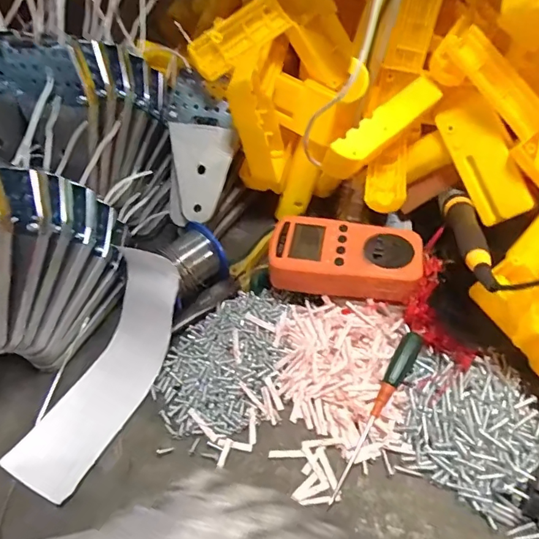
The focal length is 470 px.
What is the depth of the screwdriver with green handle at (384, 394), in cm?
35.6
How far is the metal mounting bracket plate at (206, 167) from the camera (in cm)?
45.2
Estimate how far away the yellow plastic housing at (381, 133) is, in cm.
40.7
